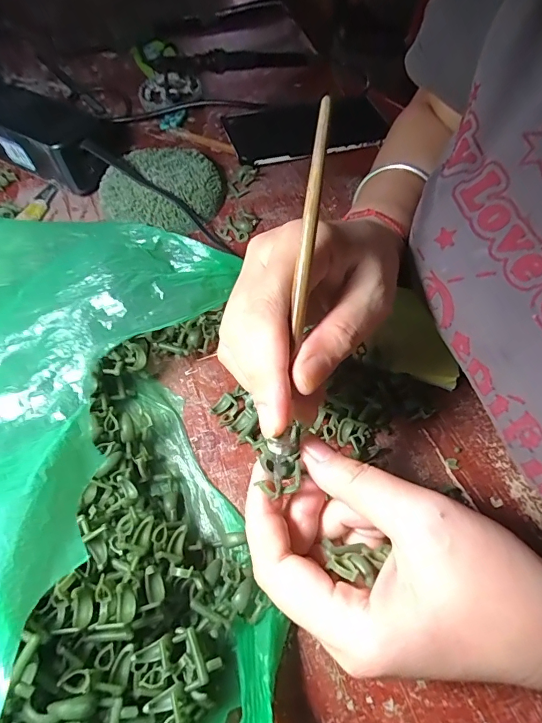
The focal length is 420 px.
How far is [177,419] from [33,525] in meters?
0.139

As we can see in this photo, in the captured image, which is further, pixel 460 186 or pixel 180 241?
pixel 180 241

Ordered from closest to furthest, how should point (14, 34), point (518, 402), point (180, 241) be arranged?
point (518, 402), point (180, 241), point (14, 34)

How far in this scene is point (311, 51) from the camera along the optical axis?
519mm

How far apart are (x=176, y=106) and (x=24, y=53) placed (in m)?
0.246

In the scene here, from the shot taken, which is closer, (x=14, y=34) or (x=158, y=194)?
(x=158, y=194)

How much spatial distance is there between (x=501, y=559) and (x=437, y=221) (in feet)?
0.508

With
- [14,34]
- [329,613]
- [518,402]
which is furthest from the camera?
[14,34]

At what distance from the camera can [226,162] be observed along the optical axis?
422 millimetres

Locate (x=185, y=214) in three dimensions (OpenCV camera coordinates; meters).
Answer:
(-0.071, -0.123, 0.356)

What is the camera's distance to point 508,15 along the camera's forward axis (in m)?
0.184

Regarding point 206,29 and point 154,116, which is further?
point 206,29

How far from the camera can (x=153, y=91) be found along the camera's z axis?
47.9 centimetres

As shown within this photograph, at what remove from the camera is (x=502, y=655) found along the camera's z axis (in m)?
0.139

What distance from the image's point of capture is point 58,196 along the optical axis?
39.7 centimetres

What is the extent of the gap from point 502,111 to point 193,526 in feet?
0.852

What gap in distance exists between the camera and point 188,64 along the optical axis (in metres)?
0.461

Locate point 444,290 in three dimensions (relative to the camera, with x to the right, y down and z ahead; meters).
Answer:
(0.088, -0.036, 0.214)

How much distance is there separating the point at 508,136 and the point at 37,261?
11.30 inches

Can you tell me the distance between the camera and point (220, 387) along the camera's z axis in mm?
295

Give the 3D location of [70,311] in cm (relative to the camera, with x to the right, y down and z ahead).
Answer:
(-11.2, -2.8, 23.6)

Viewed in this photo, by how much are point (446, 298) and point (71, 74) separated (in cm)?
55.2

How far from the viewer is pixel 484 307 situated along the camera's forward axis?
0.198m
